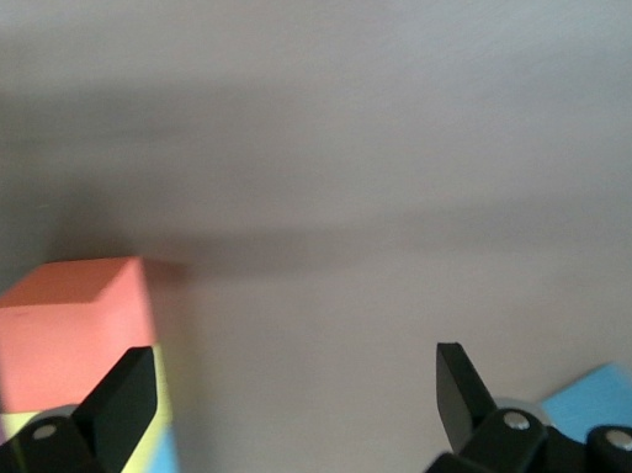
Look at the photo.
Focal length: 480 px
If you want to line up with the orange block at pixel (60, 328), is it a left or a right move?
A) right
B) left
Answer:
B
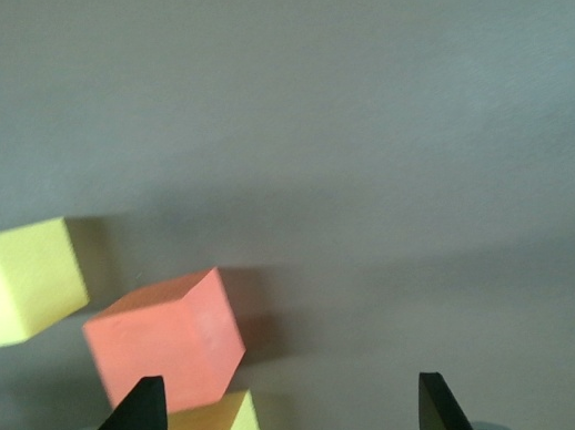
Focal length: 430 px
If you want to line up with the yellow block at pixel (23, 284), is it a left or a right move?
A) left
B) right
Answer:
A
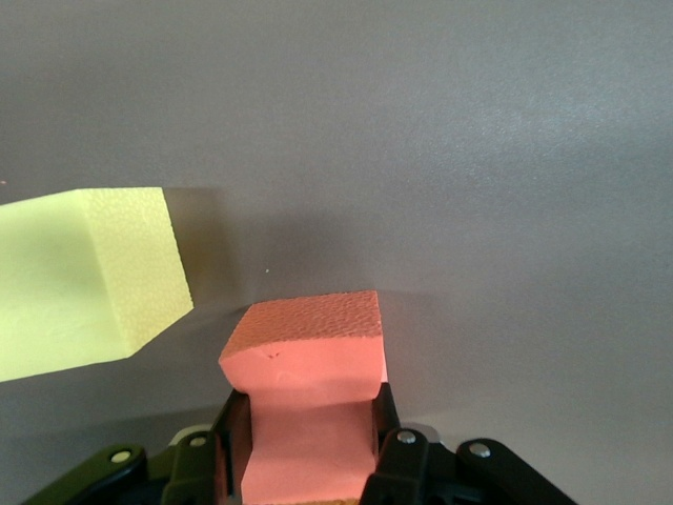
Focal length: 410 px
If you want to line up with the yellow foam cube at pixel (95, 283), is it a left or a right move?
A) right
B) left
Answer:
B
